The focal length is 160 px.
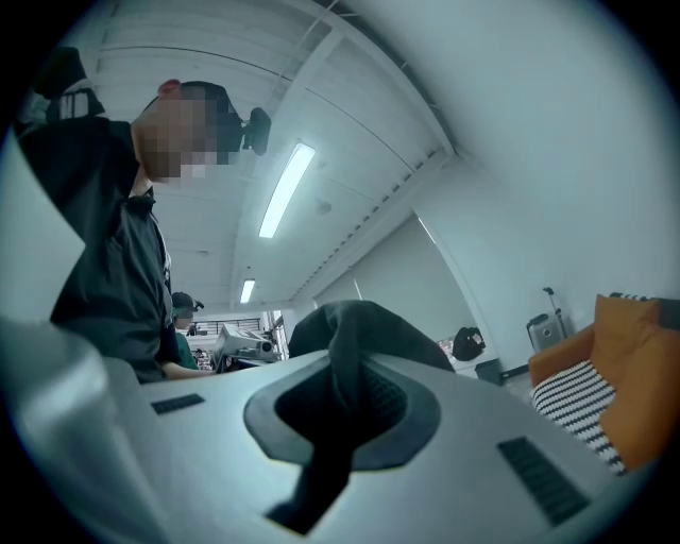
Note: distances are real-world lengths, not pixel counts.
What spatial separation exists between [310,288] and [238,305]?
205.0 cm

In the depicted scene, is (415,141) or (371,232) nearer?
(415,141)

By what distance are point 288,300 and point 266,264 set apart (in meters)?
2.330

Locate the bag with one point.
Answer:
(366, 325)

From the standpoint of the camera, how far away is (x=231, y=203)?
162.6cm

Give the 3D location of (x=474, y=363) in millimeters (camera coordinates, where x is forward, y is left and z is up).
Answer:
(1387, -1471, -1051)

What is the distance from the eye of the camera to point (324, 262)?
362.4cm

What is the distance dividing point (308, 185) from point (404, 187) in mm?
1381

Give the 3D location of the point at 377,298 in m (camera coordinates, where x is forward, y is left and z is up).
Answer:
(2.829, -0.589, -0.477)

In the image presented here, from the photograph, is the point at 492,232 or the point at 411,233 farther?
the point at 411,233

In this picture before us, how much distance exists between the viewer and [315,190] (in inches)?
75.27

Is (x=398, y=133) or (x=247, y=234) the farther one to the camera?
(x=247, y=234)

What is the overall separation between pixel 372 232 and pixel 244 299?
10.020ft

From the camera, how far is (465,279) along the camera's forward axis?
1.628 metres

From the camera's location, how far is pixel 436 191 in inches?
74.91

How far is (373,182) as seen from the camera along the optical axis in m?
2.045

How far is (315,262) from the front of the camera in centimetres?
351.4

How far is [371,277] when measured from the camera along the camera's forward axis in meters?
2.953
